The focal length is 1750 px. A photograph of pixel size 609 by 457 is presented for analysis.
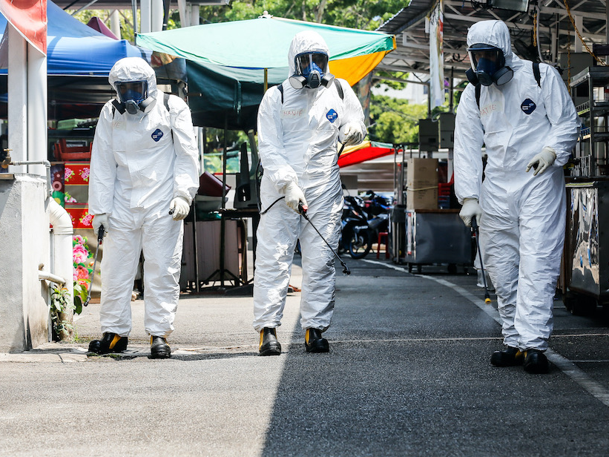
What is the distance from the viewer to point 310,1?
55.3m

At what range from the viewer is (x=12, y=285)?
12.0 meters

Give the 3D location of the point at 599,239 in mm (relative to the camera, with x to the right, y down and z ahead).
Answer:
(2336, 91, 13811)

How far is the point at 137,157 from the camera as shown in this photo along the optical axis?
39.3 feet

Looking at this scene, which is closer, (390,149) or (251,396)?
(251,396)

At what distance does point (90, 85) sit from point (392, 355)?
39.2ft

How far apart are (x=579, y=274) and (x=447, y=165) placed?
48.4ft

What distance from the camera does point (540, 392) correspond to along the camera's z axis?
29.7 feet

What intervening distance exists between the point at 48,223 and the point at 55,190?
5.85 m

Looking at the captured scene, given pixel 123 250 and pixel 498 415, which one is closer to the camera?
pixel 498 415

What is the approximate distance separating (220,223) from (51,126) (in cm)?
868

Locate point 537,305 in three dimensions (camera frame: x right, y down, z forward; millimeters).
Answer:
(1392, 459, 10430)

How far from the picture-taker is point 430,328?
1418 centimetres

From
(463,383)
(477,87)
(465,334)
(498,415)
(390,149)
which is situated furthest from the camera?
(390,149)

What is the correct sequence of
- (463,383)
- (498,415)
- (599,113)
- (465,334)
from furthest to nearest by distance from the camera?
1. (599,113)
2. (465,334)
3. (463,383)
4. (498,415)

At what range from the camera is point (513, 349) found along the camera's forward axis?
35.6ft

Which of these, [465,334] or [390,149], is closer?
[465,334]

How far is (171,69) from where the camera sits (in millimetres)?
19189

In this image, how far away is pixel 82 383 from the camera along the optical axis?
997 centimetres

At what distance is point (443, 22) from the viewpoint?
3238 cm

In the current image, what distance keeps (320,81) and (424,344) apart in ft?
6.77

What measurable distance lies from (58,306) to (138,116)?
6.96 feet

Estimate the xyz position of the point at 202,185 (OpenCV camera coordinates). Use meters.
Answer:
(-1.30, -0.55, 22.25)
